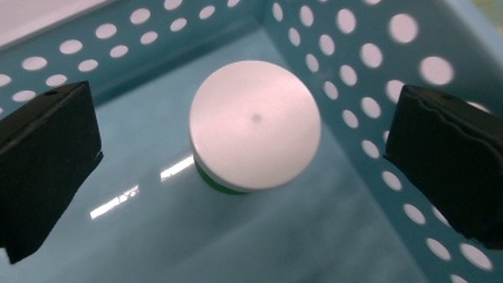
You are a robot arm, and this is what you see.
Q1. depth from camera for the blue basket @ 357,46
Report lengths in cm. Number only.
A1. 10.4

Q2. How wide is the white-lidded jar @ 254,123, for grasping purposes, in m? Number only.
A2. 0.039

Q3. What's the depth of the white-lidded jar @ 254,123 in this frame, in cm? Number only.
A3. 8.8

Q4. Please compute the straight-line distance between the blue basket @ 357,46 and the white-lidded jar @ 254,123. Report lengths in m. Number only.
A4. 0.049

